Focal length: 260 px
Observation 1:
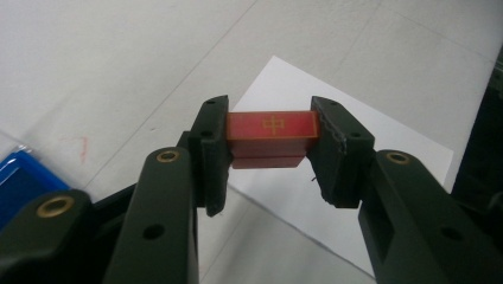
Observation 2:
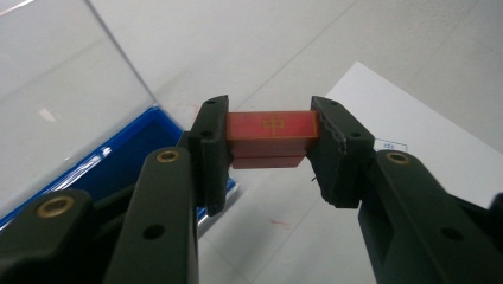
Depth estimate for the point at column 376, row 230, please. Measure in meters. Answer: 0.075
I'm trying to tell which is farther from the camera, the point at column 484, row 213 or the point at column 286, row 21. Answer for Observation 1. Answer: point at column 286, row 21
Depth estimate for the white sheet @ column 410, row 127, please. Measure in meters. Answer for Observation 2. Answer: 0.208
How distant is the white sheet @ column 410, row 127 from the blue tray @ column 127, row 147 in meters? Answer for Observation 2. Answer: 0.216
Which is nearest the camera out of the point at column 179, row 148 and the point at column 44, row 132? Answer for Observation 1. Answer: point at column 179, row 148
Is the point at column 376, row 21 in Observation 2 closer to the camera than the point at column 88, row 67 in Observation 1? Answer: no
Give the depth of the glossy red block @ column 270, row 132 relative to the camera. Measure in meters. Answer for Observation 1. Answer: 0.099
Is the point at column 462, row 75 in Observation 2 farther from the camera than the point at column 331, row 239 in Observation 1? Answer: yes
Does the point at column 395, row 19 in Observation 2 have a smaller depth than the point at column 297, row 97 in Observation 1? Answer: no
